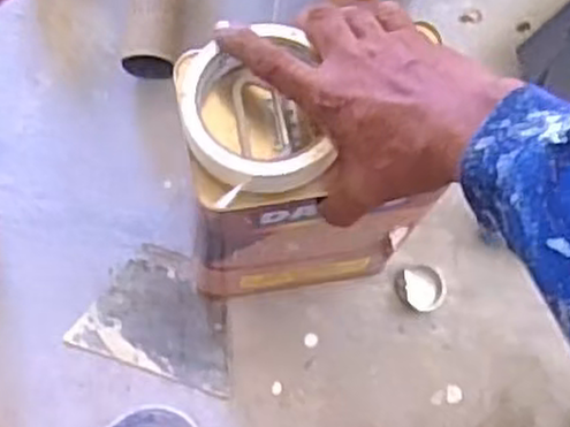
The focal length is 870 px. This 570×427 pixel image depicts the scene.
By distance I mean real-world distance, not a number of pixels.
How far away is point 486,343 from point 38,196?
416mm

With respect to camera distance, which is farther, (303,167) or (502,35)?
(502,35)

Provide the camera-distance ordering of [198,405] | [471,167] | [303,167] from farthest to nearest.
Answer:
1. [198,405]
2. [303,167]
3. [471,167]

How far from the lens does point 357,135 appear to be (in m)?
0.474

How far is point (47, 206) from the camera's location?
778 millimetres

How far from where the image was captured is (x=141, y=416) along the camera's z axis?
27.24 inches

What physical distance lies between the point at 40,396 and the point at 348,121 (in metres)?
0.409

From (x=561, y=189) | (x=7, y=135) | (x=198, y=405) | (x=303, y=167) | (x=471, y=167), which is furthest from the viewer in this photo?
(x=7, y=135)

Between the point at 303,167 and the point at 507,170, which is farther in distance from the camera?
the point at 303,167

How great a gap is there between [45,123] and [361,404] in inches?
15.20

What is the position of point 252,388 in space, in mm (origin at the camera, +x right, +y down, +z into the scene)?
(-28, 148, 739)

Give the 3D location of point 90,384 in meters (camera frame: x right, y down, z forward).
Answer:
(-0.166, 0.147, 0.736)

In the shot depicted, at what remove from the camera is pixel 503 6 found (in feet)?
2.858

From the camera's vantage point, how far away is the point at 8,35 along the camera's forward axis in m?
0.849

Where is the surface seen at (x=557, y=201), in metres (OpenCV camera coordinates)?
(0.113, -0.005, 0.374)

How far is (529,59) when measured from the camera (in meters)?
0.836

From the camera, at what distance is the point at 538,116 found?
40.6 cm

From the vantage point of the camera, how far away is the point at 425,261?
0.772 metres

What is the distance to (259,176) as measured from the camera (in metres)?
0.494

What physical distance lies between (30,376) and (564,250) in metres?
0.510

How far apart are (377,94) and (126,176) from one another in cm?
37.5

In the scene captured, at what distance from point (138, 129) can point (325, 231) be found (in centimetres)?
19.9

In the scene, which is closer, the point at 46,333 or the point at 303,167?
the point at 303,167
